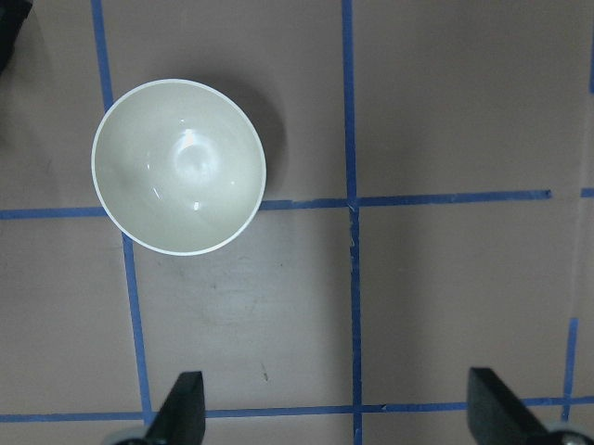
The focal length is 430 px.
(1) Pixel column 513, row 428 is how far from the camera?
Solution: 0.113 m
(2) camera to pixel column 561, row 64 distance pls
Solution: 0.424 m
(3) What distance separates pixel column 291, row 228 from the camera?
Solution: 0.458 m
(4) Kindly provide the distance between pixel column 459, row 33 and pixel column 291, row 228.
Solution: 0.254 m
